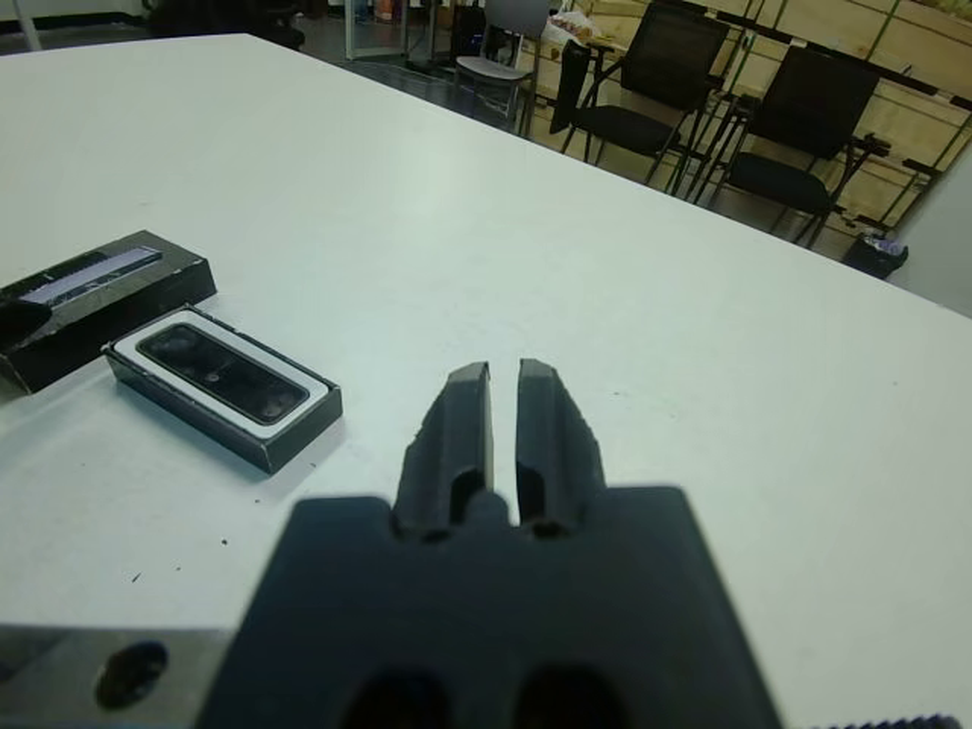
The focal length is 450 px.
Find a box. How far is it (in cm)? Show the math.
Pixel: (237, 391)
Opposite edges: (131, 333), (317, 436)
Size in the image = √((317 − 131)² + (436 − 333)²) = 213 px
Physical size ≈ 10.7 cm
Distance = focal length × physical size / size in the image = 450 × 10.7 / 213 = 22.6 cm
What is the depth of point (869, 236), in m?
2.133
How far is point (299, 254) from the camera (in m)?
0.338
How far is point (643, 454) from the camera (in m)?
0.266
